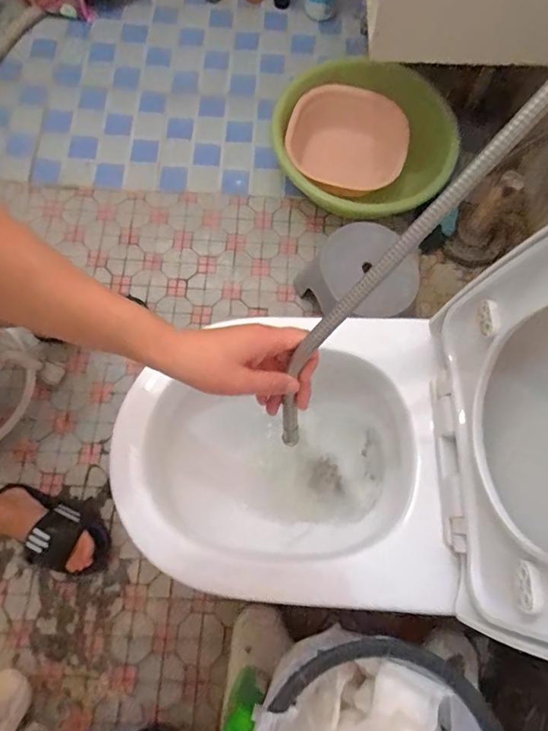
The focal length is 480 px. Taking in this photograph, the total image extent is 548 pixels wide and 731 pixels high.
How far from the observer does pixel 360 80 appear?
3.949ft

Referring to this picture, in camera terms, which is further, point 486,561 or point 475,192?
point 475,192

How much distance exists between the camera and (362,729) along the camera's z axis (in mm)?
506

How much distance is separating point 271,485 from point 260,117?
983 mm

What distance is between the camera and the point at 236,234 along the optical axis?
1.132 m

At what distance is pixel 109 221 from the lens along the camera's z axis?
1.155 metres

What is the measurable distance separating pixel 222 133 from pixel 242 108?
0.431 ft

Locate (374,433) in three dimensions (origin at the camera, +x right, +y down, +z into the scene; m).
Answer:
(0.161, 0.107, 0.775)

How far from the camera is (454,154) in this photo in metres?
1.144

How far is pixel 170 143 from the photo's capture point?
1.231 meters

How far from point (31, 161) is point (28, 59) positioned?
1.026 ft

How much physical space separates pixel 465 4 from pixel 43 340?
1.007 m

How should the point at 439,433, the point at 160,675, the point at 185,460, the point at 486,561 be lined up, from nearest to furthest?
the point at 486,561 → the point at 439,433 → the point at 185,460 → the point at 160,675

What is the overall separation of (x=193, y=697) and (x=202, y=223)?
942mm

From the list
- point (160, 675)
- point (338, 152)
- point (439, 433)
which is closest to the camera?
point (439, 433)

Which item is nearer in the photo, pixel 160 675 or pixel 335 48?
pixel 160 675

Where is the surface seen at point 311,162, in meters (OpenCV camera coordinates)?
(0.104, -0.561, 1.301)

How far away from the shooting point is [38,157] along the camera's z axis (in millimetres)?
1211

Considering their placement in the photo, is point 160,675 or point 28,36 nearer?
point 160,675

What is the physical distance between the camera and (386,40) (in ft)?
3.349

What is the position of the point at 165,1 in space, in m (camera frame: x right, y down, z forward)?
(-0.310, -1.036, 1.338)

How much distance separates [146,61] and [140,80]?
0.225 ft

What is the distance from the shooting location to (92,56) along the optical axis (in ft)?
4.330
